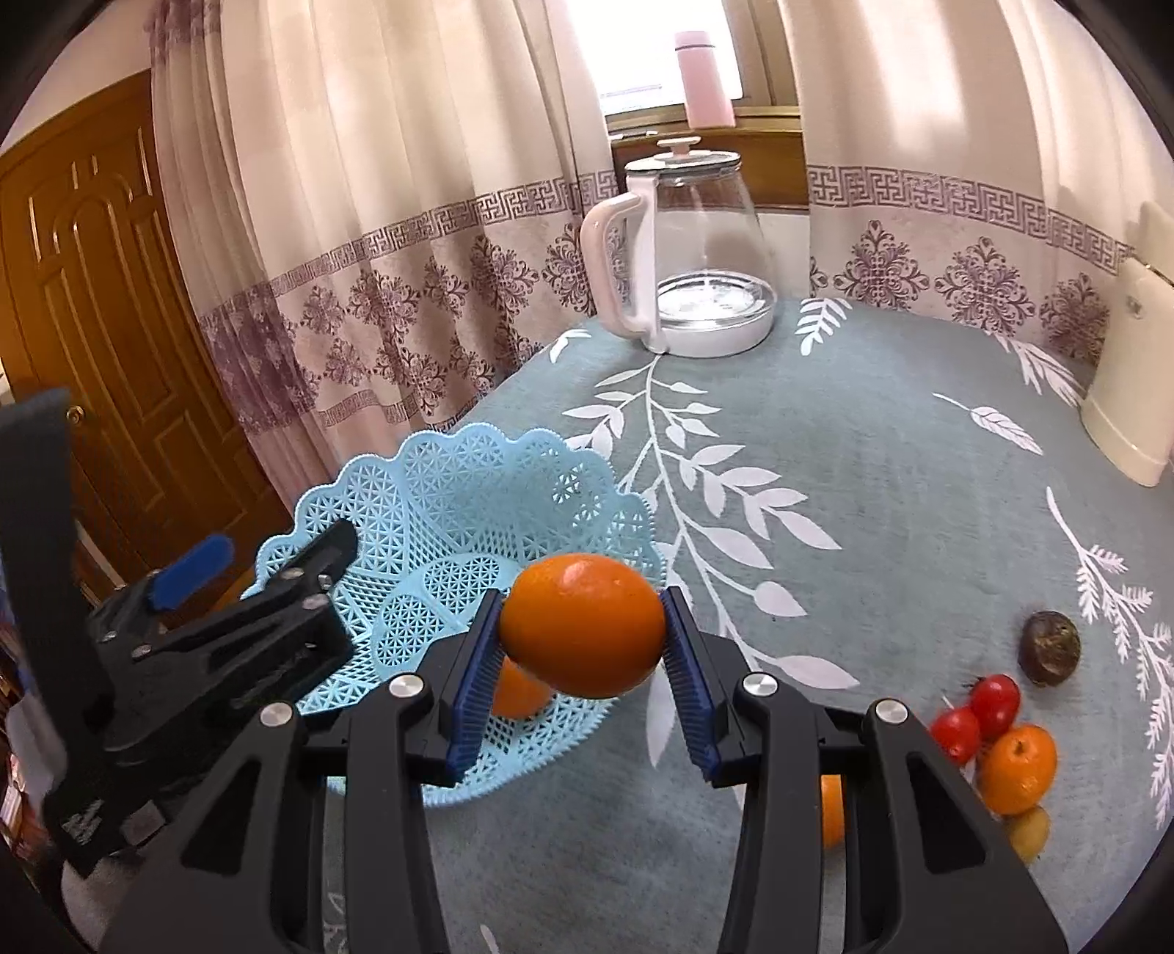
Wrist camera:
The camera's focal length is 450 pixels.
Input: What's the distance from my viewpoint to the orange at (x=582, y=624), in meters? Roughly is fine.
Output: Roughly 0.09 meters
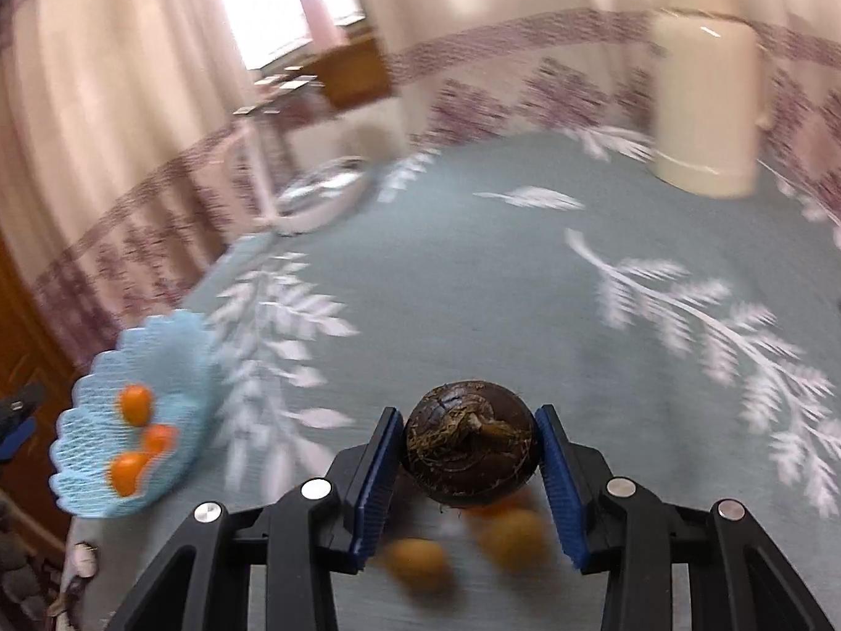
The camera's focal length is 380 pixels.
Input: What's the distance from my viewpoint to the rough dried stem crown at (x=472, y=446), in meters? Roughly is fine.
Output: Roughly 0.10 meters
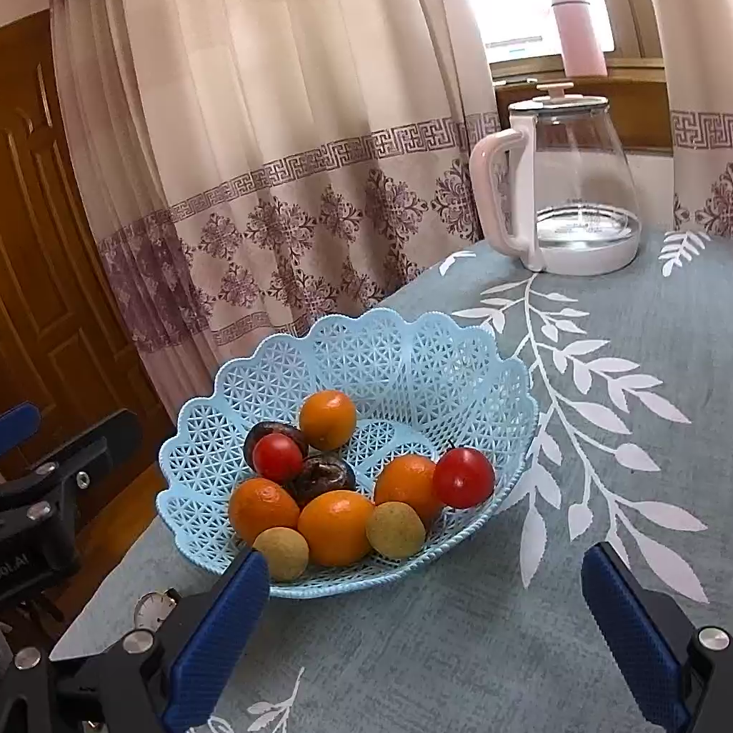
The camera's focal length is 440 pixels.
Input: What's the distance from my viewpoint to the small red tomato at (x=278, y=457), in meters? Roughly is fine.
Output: Roughly 0.23 meters
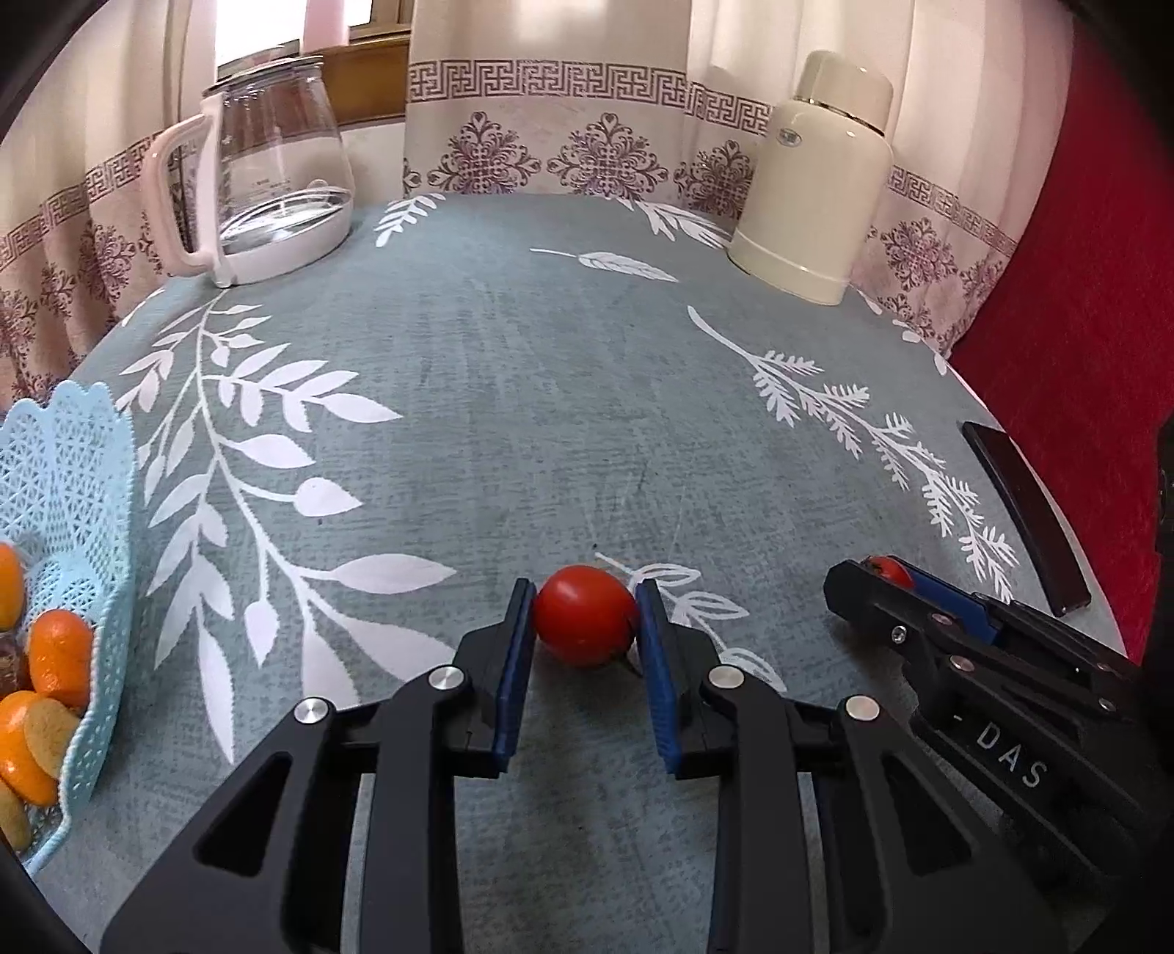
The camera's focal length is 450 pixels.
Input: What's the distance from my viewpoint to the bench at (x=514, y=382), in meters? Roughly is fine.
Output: Roughly 0.21 meters
